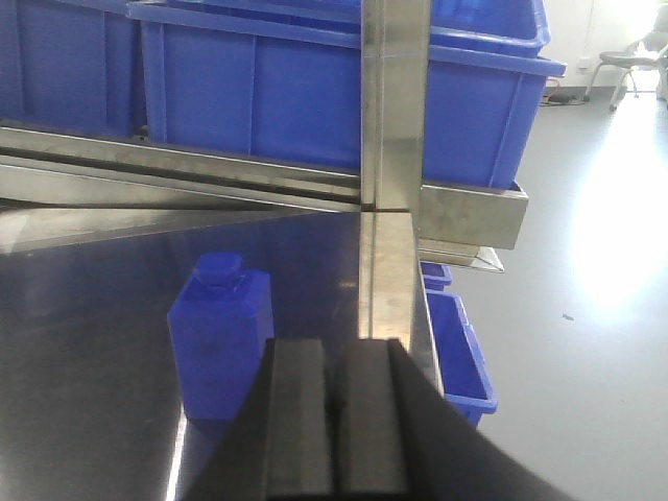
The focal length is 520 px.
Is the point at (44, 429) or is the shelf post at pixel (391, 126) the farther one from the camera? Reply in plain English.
The shelf post at pixel (391, 126), it's more distant.
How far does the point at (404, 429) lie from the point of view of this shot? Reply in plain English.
It's about 3.3 in away.
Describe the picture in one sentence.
A dark gripper points toward a blue block-like object with a knob on top, on a dark surface, with large blue bins on a metal frame behind it and a chair in the background.
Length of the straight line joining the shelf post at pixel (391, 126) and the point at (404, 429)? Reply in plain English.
I'd say 16.5 in.
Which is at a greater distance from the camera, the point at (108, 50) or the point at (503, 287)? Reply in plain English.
That would be the point at (503, 287).
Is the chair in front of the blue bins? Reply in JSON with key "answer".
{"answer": "no"}
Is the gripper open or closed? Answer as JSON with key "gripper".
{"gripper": "closed"}
